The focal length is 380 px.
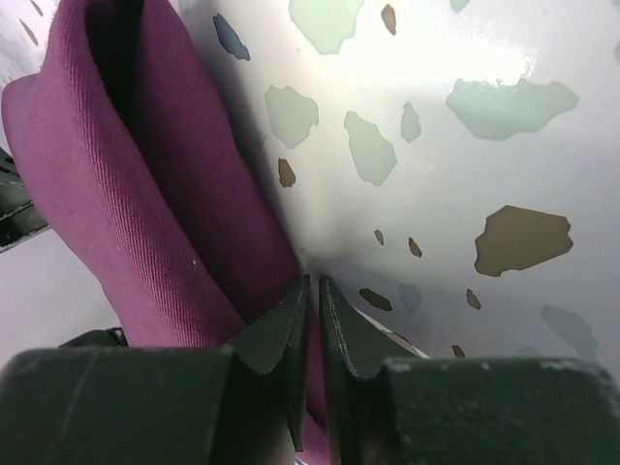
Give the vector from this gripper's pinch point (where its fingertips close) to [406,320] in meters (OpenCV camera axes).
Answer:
(0.030, 0.009, -0.025)

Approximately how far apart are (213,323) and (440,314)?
65mm

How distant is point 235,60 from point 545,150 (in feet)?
0.284

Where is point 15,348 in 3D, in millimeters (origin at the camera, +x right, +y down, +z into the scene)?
(-602, 218, 748)

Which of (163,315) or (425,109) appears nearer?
(425,109)

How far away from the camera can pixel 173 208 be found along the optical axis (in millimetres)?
117

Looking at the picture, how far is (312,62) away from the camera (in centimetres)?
9.0

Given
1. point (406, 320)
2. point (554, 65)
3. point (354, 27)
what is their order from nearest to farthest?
point (554, 65) → point (354, 27) → point (406, 320)

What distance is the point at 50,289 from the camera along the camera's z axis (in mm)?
762

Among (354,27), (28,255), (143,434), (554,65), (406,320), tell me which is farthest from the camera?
(28,255)

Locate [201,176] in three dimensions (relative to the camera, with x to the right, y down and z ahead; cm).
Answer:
(-3.5, -1.8, 11.4)

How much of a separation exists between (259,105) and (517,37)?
0.076 meters

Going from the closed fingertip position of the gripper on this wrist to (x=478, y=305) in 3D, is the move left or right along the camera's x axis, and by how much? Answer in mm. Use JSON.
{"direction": "right", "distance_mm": 42}

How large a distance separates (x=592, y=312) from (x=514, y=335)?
0.022 m

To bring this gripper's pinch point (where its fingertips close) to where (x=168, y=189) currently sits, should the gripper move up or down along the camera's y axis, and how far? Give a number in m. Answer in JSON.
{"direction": "up", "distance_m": 0.033}

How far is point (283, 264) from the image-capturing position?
0.143 metres

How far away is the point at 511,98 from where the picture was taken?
63 millimetres

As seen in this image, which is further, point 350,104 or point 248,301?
point 248,301

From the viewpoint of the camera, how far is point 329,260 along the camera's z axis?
138mm

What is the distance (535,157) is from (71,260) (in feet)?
2.907

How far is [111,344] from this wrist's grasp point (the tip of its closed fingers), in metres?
0.532

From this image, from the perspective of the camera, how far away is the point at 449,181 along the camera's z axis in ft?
0.268

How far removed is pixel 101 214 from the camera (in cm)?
10.2

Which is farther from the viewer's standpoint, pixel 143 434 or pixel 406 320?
pixel 406 320

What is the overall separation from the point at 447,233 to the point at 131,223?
0.256ft

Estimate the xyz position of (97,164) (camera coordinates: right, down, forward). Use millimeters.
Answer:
(-53, -18, 92)

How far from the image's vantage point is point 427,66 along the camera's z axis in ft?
0.231
